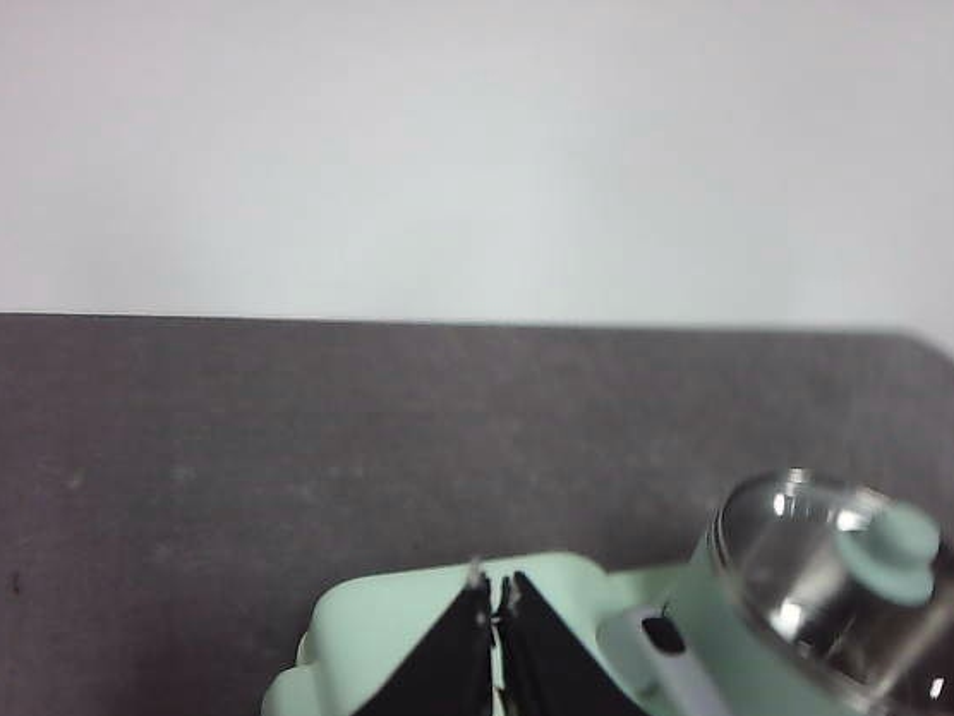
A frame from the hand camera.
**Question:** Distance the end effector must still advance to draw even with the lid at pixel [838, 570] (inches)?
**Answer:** 10.0 inches

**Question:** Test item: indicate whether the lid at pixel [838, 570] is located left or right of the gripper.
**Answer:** right

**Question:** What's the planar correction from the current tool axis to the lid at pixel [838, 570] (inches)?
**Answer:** 7.0 inches right, 6.0 inches down

